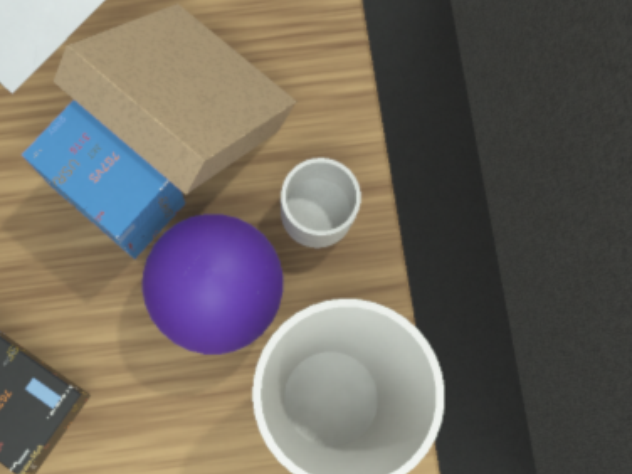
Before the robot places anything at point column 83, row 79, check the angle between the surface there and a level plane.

48 degrees

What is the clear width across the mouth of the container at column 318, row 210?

34 millimetres

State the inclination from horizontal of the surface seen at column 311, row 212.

0 degrees

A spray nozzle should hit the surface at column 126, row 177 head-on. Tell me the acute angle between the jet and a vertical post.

0 degrees

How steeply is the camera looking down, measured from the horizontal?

78 degrees

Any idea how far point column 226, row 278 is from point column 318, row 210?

89 millimetres

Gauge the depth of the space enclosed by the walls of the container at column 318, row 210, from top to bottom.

29 millimetres

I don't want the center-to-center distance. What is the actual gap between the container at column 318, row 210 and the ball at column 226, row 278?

15 millimetres

